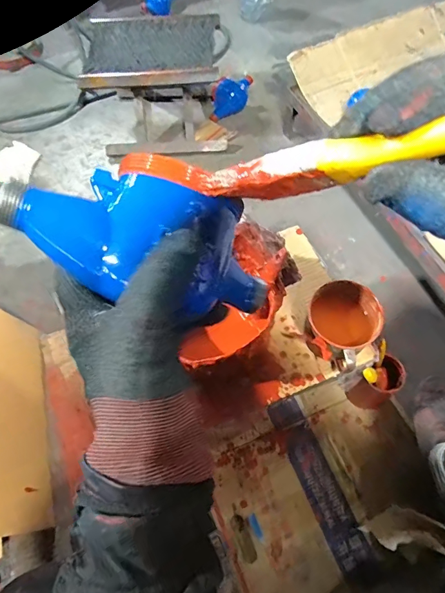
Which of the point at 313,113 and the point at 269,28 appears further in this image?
the point at 269,28

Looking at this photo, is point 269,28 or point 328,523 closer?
point 328,523

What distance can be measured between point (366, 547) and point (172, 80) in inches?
39.94

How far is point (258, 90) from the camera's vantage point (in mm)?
1249

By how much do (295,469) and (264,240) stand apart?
44.6cm

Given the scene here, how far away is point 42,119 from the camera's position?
1222 millimetres

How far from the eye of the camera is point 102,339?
19.9cm

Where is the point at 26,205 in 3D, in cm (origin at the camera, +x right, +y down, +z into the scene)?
(-10.1, -4.7, 20.4)

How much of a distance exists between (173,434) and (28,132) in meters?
1.283

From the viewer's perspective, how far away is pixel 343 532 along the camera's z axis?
662 millimetres

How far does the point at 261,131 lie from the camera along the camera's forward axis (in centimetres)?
119.7

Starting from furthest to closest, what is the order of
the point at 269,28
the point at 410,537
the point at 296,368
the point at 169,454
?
the point at 269,28, the point at 410,537, the point at 296,368, the point at 169,454

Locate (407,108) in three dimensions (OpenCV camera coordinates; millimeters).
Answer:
(68, -69, 145)

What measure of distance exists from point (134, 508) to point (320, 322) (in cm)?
38.8

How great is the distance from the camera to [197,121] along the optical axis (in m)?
1.183

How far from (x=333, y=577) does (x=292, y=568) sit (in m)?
0.064

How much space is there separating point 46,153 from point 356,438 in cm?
110.2

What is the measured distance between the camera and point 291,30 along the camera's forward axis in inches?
55.01

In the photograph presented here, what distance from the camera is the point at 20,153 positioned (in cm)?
114.6

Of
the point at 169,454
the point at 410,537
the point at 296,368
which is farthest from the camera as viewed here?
the point at 410,537

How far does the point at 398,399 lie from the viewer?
76.3cm

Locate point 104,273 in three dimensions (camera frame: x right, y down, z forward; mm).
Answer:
(-64, -12, 216)

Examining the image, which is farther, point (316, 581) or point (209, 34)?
point (209, 34)
